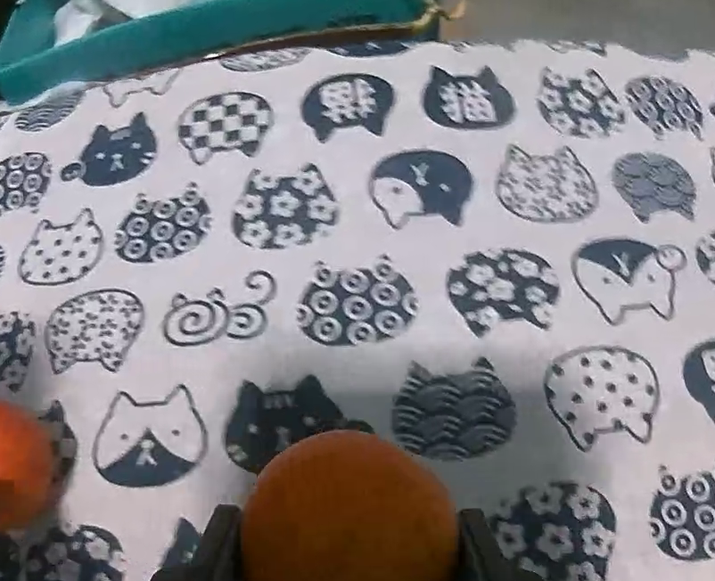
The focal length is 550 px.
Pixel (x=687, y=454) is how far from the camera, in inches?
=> 6.1 inches from the camera.
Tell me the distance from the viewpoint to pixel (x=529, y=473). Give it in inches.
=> Approximately 6.3 inches.
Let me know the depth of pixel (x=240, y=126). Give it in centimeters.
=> 22.8 centimeters, roughly.
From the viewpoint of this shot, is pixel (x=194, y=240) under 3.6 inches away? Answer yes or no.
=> no
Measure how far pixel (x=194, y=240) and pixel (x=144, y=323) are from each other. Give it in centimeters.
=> About 3.9 centimeters, straight-line.
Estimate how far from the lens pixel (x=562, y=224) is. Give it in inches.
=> I'd estimate 8.1 inches.
